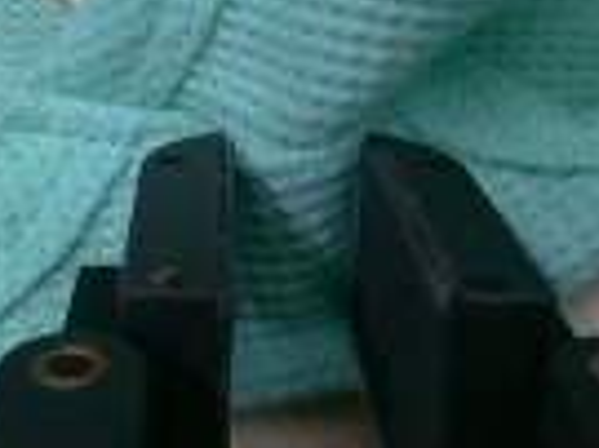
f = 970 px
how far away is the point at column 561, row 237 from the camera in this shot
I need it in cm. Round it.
10 cm
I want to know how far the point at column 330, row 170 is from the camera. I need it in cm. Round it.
9 cm
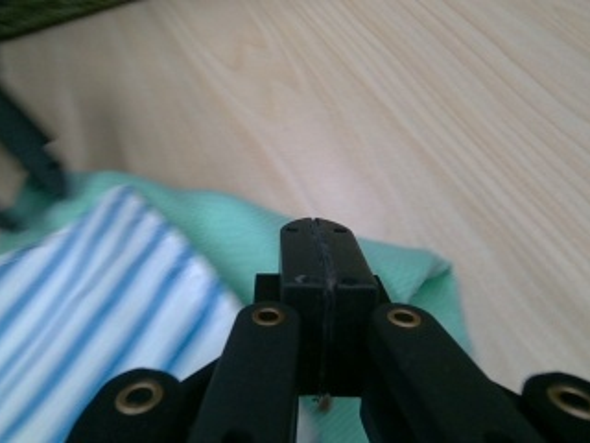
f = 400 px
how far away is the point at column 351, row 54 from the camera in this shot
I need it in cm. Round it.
22 cm
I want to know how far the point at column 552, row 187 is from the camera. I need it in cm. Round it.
18 cm
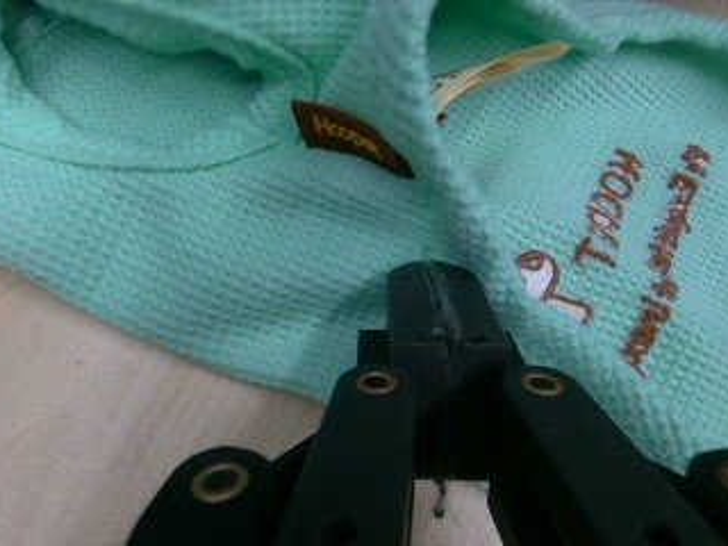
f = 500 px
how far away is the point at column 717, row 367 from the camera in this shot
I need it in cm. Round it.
11 cm
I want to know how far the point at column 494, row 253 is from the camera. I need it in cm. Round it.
9 cm
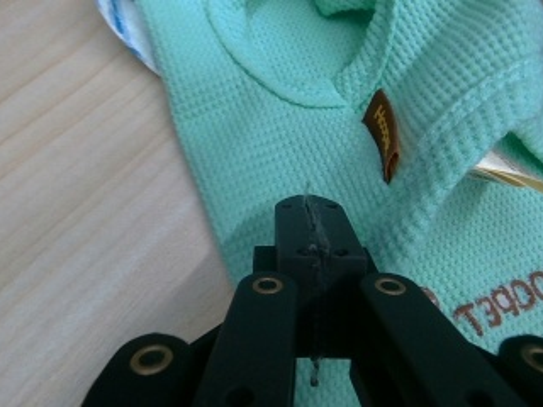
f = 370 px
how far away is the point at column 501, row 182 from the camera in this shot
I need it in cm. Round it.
13 cm
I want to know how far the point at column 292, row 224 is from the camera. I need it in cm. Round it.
9 cm
